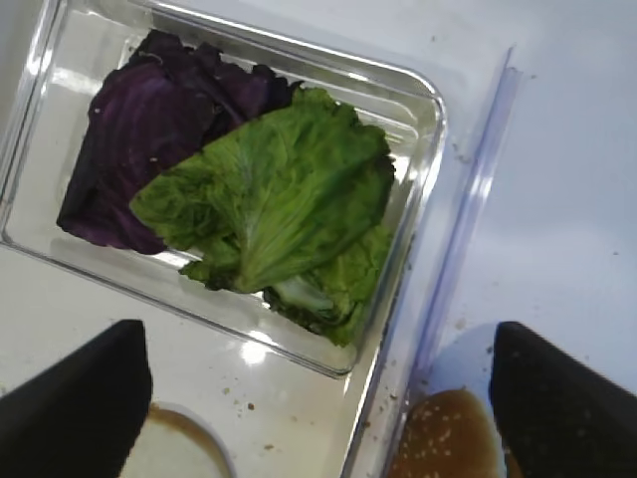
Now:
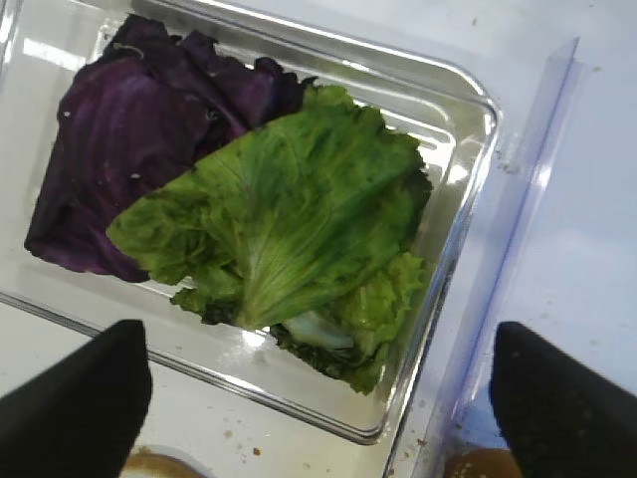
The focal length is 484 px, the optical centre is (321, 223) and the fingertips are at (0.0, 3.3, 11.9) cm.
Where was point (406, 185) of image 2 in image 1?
[375, 168]
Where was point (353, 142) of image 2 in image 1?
[331, 132]
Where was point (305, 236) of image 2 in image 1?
[292, 210]
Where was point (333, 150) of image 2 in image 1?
[315, 139]
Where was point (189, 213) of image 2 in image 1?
[197, 189]
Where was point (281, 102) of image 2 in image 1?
[274, 100]
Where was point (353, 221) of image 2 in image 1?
[332, 198]
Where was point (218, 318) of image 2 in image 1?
[219, 284]
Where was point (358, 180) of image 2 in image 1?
[335, 163]
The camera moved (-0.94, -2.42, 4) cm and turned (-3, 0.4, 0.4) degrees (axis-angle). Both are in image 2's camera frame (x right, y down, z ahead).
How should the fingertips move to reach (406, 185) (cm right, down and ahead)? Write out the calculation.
Same point in image 1: (375, 168)
Lens distortion: small
Corrected for the turn = (375, 168) rotated by (3, -0.4, -0.4) degrees = (371, 142)
Parallax in y = 142 - 185 = -43 px
Pixels from centre = 142 - 223 = -81 px
Depth = (focal length * move down - pixels from centre * move ahead) / parallax = (484 * (-2.42) - (-81) * 4) / (-43) = (-1171.28 - (-324)) / (-43) = -847.28 / (-43) = 19.7 cm
Right of the camera = (x - centre x) * depth / focal length = (406 - 321) * 19.7 / 484 = 3.5 cm
Down from the camera = (y - centre y) * depth / focal length = (185 - 223) * 19.7 / 484 = -1.5 cm
Offset = (right, down, depth) - fingertips = (3.5, -1.5, 19.7) - (0.0, 3.3, 11.9) = (3.5, -4.8, 7.8) cm
Would closing now pinch that exact spot? no
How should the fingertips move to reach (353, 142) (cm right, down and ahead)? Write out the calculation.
Same point in image 1: (331, 132)
Lens distortion: small
Corrected for the turn = (331, 132) rotated by (3, -0.4, -0.4) degrees = (327, 105)
Parallax in y = 105 - 142 = -37 px
Pixels from centre = 105 - 223 = -118 px
Depth = (focal length * move down - pixels from centre * move ahead) / parallax = (484 * (-2.42) - (-118) * 4) / (-37) = (-1171.28 - (-472)) / (-37) = -699.28 / (-37) = 18.9 cm
Right of the camera = (x - centre x) * depth / focal length = (353 - 321) * 18.9 / 484 = 1.2 cm
Down from the camera = (y - centre y) * depth / focal length = (142 - 223) * 18.9 / 484 = -3.2 cm
Offset = (right, down, depth) - fingertips = (1.2, -3.2, 18.9) - (0.0, 3.3, 11.9) = (1.2, -6.5, 7.0) cm
Would closing now pinch that exact spot? no
